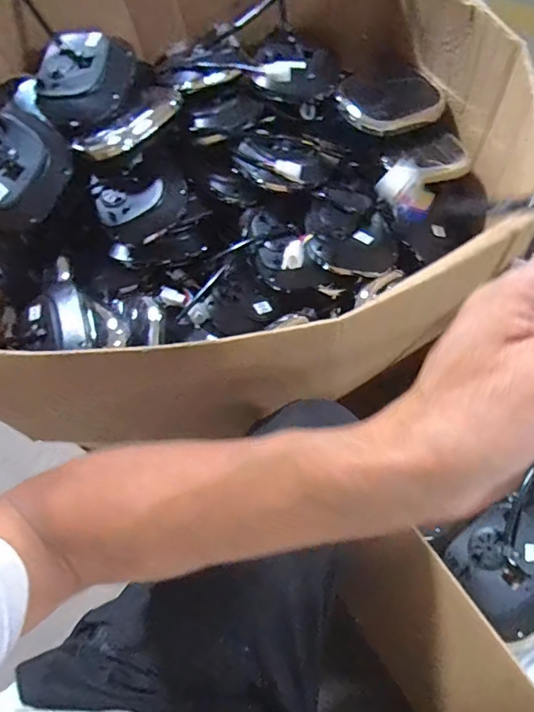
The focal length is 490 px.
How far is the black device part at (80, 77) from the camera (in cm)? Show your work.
Opposite edges: (70, 32), (70, 135)
True size ≈ 13.0 cm
Apparent size = 135 - 32 = 103 px
Distance from the camera = focal length × true size / apparent size = 490 × 13.0 / 103 = 61.8 cm
